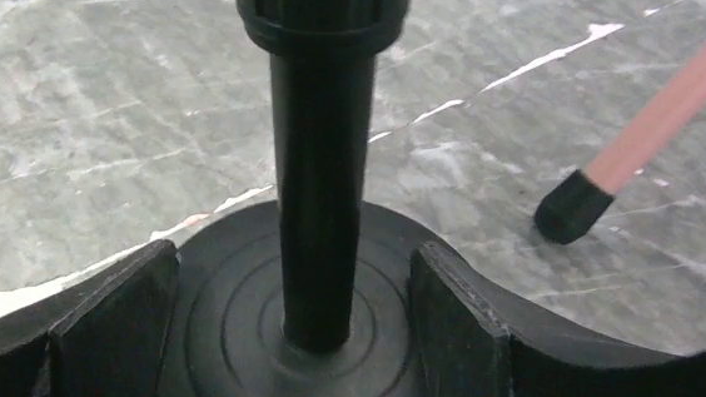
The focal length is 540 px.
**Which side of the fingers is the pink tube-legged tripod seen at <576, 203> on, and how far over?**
10.1 cm to the right.

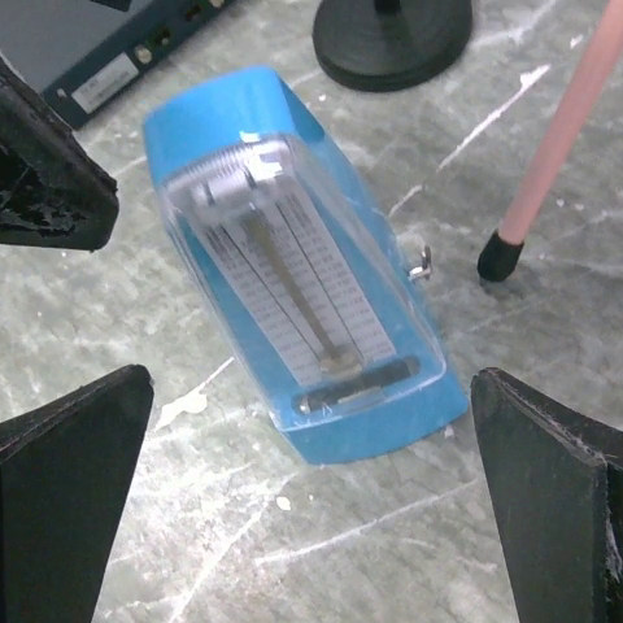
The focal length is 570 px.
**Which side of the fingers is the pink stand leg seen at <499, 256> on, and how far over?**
9.3 cm to the right.

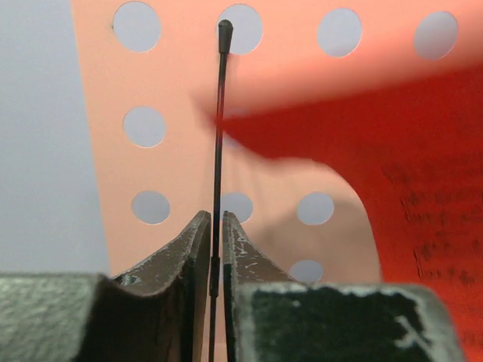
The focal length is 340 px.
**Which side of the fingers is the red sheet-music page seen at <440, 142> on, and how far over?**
10.6 cm to the right.

